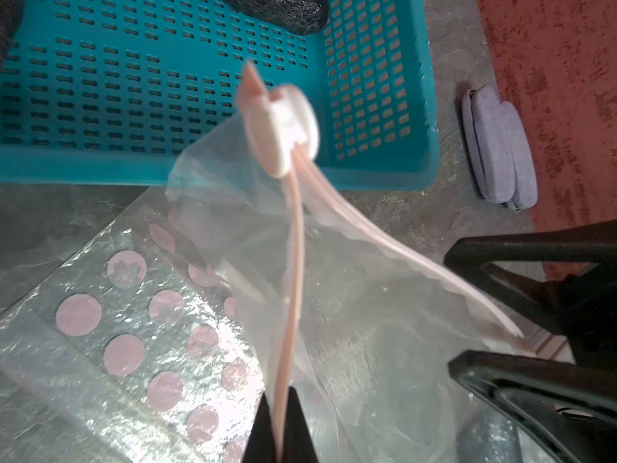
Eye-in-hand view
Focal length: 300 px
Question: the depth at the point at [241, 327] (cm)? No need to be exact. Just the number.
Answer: 26

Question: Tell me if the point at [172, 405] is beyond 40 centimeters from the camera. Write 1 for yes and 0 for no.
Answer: 0

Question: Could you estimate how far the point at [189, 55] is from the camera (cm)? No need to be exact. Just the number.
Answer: 25

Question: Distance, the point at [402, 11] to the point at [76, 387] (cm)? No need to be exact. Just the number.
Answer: 37

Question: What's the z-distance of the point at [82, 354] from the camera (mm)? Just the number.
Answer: 189

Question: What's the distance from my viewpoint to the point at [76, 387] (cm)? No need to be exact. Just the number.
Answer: 19

